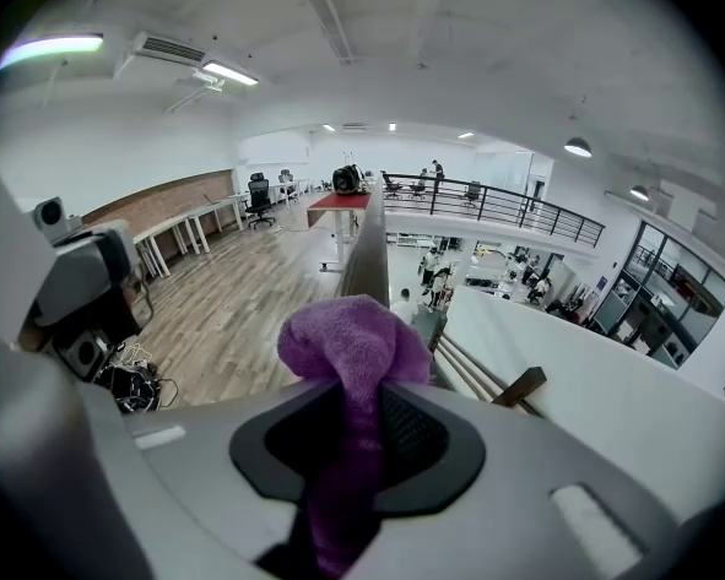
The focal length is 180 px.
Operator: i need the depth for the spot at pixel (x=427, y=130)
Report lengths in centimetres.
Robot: about 541.4cm
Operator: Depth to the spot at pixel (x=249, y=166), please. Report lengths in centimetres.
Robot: about 402.3cm
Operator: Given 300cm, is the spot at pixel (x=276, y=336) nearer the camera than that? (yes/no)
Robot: yes
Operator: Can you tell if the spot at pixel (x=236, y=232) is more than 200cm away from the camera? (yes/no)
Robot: yes
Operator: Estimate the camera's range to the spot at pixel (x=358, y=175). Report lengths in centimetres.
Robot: about 246.2cm
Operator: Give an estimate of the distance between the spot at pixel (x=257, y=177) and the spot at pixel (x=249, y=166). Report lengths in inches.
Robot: about 45.1in
